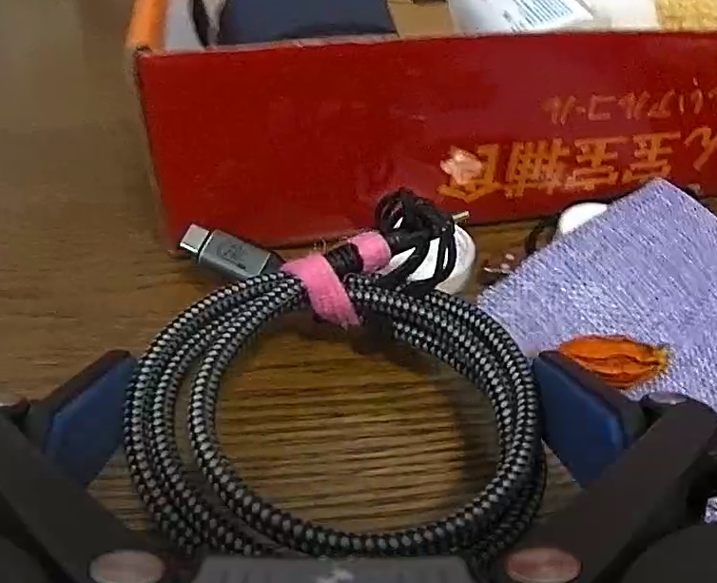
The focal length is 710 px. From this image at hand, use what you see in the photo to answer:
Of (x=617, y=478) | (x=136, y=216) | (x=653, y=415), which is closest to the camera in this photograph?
(x=617, y=478)

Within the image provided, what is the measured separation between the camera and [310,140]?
7.82 inches

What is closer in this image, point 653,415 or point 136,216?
point 653,415

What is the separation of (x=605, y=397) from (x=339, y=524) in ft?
0.228

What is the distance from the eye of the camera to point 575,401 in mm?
131

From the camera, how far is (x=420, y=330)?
0.571ft

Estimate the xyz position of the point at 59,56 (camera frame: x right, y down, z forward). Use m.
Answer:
(-0.169, -0.128, 0.358)

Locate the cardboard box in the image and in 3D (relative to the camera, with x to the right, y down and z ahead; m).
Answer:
(534,112), at (0.053, -0.053, 0.204)

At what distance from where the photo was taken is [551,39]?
0.187 meters

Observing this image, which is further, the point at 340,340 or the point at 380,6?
the point at 380,6

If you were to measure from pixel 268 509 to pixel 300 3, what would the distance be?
0.689 ft

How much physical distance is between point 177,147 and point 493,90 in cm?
9.2

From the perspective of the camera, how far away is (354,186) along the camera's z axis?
0.699ft

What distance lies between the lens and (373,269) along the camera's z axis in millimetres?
181

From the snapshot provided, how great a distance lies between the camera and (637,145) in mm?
221

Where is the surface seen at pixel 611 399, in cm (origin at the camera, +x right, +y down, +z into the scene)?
(4.5, 2.0, 12.2)

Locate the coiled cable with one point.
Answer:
[335,407]

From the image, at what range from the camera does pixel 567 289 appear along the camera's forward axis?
0.197 m

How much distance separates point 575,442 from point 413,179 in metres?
0.108
